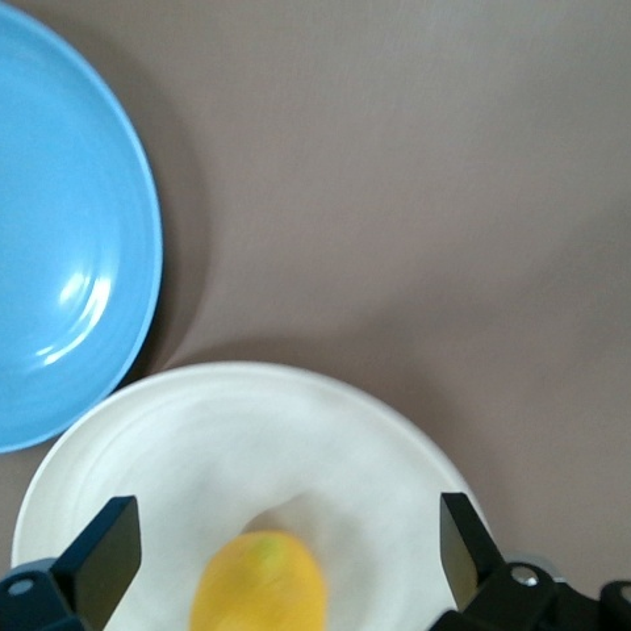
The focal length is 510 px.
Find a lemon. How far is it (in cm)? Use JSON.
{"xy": [259, 585], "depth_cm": 20.6}
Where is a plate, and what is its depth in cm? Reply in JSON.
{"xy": [176, 441], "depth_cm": 24.7}
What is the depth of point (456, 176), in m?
0.226
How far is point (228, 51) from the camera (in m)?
0.226
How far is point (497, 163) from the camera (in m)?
0.224
